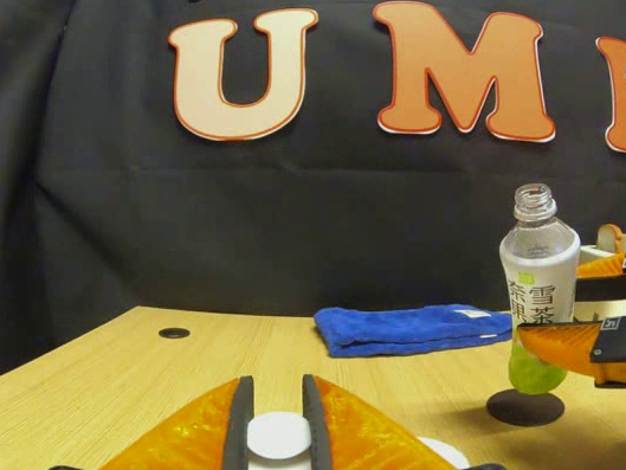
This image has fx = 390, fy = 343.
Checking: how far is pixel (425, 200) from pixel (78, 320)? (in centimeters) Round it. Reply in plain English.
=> Best guess: 86 cm.
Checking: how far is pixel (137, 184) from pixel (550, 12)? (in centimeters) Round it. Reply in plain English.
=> Best guess: 109 cm.
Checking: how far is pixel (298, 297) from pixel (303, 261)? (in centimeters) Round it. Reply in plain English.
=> Best guess: 9 cm.
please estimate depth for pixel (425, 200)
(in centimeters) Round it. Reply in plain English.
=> The camera is 71 cm from pixel (425, 200).
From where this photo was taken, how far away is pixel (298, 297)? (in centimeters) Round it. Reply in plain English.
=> Pixel (298, 297) sits about 76 cm away.
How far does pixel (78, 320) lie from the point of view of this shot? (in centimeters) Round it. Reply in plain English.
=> Roughly 79 cm from the viewpoint.
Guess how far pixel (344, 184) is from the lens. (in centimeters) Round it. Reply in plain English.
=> About 72 cm.
